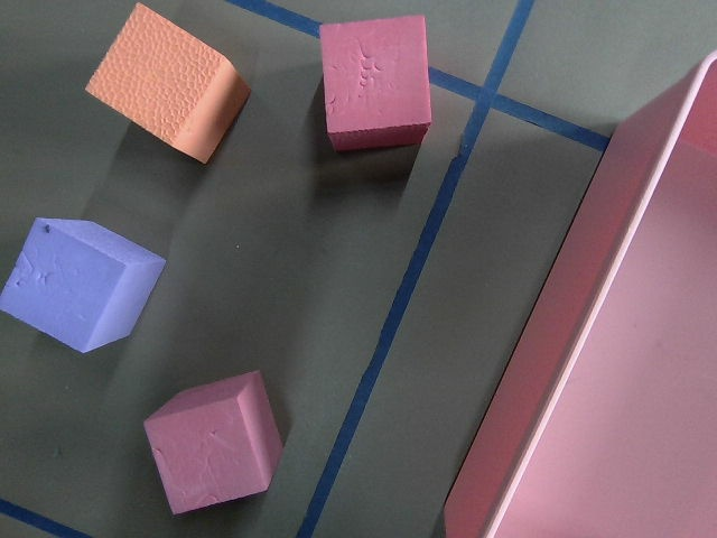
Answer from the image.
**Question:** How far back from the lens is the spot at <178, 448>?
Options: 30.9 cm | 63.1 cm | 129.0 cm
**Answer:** 30.9 cm

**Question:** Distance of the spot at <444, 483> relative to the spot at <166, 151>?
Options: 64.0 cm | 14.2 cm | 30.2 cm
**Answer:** 30.2 cm

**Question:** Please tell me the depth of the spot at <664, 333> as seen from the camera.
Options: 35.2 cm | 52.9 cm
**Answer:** 35.2 cm

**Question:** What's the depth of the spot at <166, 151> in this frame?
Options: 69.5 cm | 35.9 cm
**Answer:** 35.9 cm

